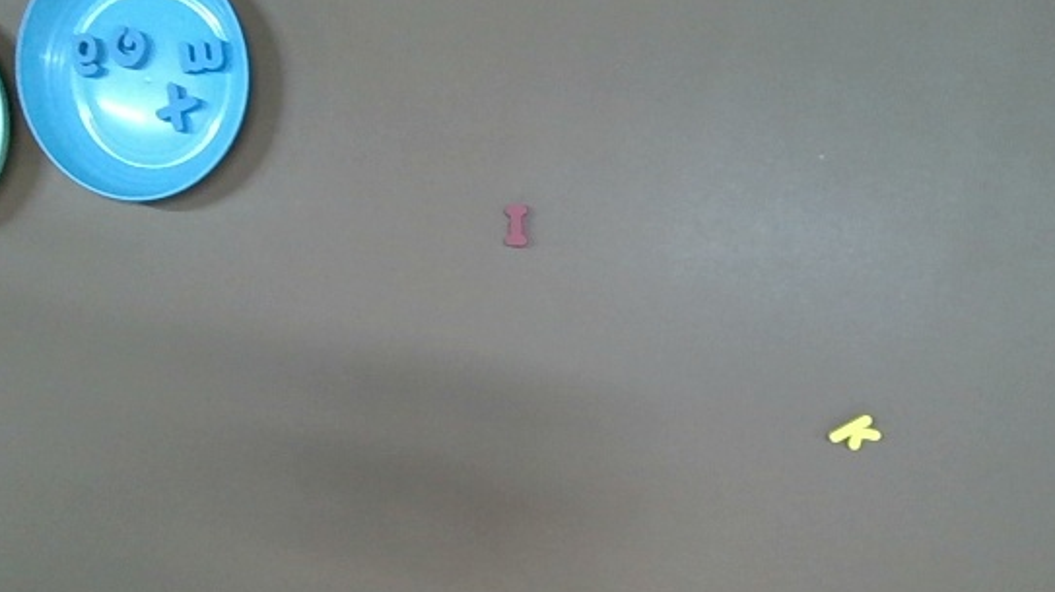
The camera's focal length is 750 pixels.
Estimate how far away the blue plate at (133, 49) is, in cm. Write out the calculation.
Real size ≈ 19.3 cm
Edge pixels: (16, 70), (247, 70)
Size in pixels = 247 - 16 = 231 px
Depth = focal length * real size / size in pixels = 750 * 19.3 / 231 = 62.7 cm
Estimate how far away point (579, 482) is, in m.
0.61
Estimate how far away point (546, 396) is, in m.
0.61
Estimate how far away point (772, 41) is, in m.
0.55
